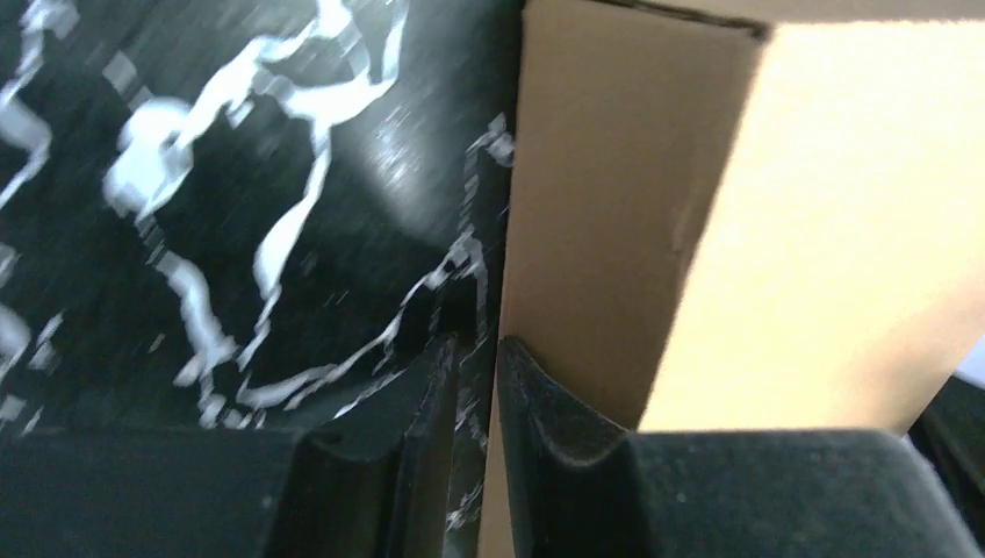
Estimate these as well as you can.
(1) Report the depth value at the brown corrugated cardboard box at (668, 87). Give it in m. Format: JSON
Solution: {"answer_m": 0.081}
(2) distance left right from fingers to the brown corrugated cardboard box at (668, 87) in m? Format: JSON Positive means right.
Solution: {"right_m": 0.032}
